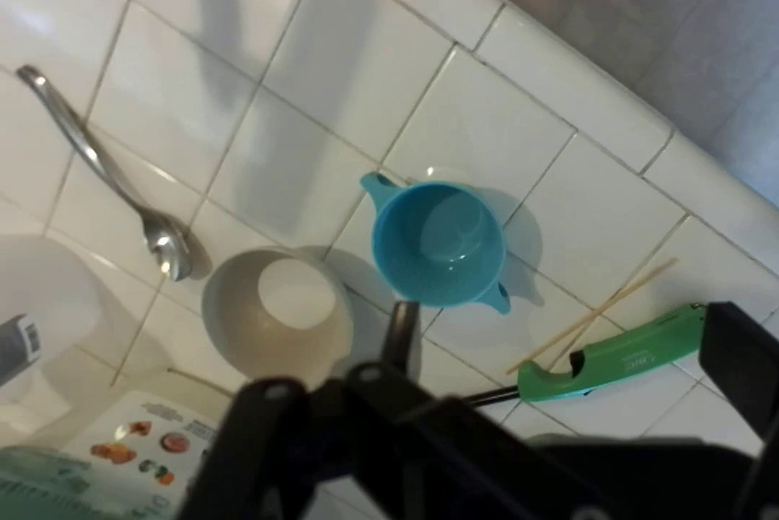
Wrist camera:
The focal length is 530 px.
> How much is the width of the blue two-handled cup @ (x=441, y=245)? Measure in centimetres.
9.9
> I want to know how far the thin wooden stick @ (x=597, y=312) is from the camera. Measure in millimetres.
456
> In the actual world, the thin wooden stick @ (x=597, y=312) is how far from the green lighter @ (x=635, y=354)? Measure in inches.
1.8
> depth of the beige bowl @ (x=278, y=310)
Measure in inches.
19.0
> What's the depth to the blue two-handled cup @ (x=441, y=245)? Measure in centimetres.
44.2
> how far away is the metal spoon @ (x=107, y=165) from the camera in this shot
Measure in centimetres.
45.0
